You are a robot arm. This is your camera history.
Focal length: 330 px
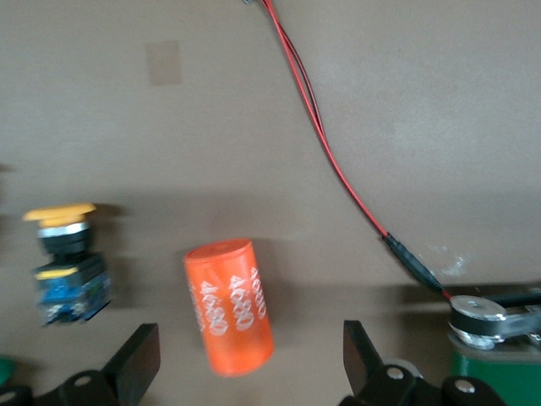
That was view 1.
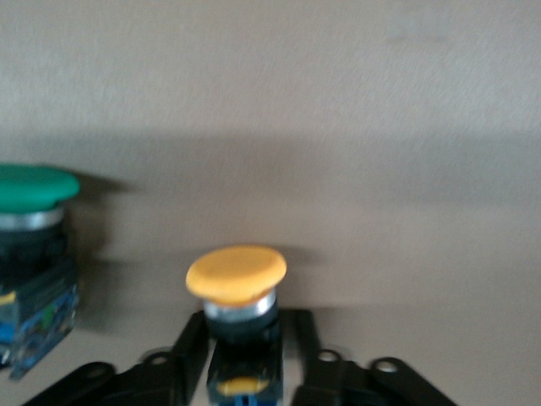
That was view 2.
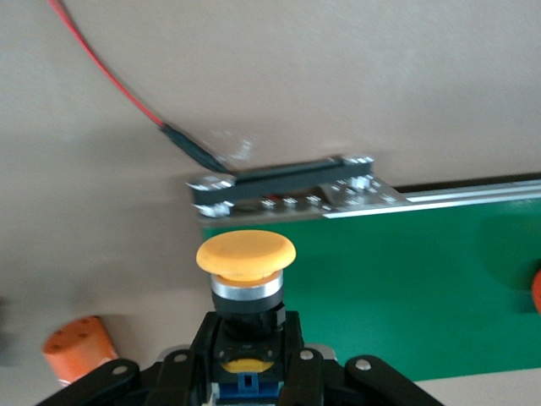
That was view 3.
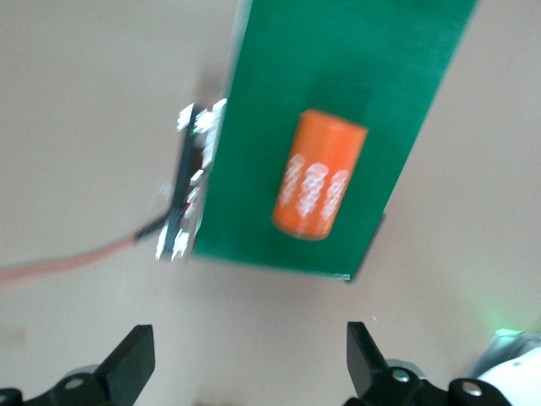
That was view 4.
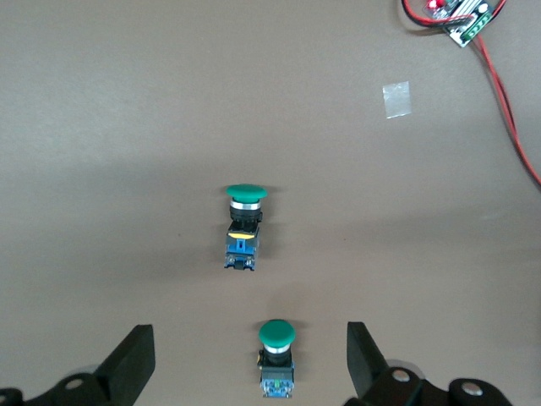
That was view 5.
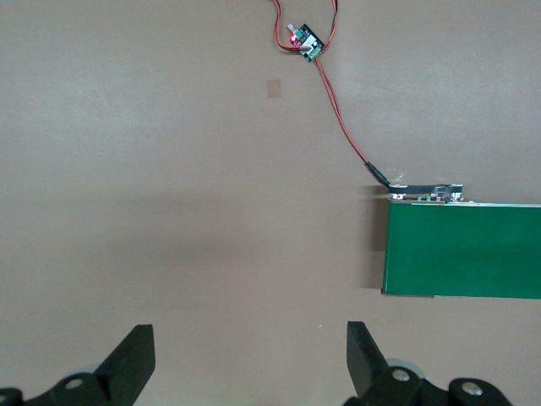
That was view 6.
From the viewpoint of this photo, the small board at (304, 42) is 51.9 cm away.
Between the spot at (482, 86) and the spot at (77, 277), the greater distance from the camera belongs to the spot at (77, 277).
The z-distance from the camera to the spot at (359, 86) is 53.3 cm.
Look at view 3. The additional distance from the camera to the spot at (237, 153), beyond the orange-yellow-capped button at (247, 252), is 12.7 cm.
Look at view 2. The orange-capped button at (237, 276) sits 12.2 cm from the camera.
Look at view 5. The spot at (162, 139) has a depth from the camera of 31.7 cm.
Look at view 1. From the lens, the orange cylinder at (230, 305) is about 20.6 cm away.
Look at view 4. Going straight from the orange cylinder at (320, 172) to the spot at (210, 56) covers 13.9 cm.
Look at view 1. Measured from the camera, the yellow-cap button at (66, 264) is 21.5 cm away.
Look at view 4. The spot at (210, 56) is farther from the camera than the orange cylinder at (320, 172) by 4.8 cm.
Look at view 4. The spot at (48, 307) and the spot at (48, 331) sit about 3.4 cm from each other.
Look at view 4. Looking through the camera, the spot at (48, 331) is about 37.0 cm away.
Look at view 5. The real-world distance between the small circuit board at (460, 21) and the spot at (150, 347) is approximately 33.6 cm.
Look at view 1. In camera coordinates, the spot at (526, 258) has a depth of 24.5 cm.
